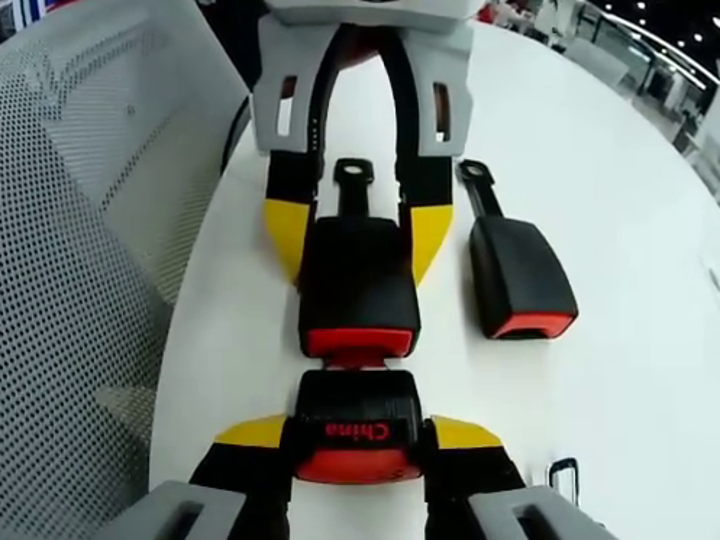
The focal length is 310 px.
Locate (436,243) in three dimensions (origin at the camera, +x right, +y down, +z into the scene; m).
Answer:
(0.039, -0.013, 0.154)

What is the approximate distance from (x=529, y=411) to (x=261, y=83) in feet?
0.684

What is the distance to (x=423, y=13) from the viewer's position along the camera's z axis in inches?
3.47

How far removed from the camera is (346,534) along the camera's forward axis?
0.098m

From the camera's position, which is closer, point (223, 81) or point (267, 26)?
point (267, 26)

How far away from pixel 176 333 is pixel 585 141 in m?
0.555

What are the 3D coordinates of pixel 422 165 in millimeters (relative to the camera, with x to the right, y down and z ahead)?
(30, -49, 137)

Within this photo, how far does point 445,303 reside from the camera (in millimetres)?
171

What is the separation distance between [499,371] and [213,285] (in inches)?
6.57

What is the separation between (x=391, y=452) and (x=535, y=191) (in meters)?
0.254

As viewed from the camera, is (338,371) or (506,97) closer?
(338,371)

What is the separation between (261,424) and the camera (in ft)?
0.297

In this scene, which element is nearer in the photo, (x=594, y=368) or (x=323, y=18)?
(x=323, y=18)

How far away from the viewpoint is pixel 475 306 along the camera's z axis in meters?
0.172

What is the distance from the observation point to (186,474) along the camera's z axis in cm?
10.4

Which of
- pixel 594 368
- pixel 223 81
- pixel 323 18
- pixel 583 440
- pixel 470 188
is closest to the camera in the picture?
pixel 323 18

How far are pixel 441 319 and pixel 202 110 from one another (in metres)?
0.266

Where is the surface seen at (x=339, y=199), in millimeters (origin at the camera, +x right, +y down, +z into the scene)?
(-13, -48, 205)

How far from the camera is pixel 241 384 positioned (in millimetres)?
134

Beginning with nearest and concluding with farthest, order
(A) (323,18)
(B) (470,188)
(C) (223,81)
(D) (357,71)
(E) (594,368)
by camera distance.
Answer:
(A) (323,18) → (E) (594,368) → (B) (470,188) → (C) (223,81) → (D) (357,71)

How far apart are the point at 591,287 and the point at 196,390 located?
0.271 meters

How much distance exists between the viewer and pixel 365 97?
0.319 m

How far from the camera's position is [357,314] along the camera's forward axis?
0.126 m
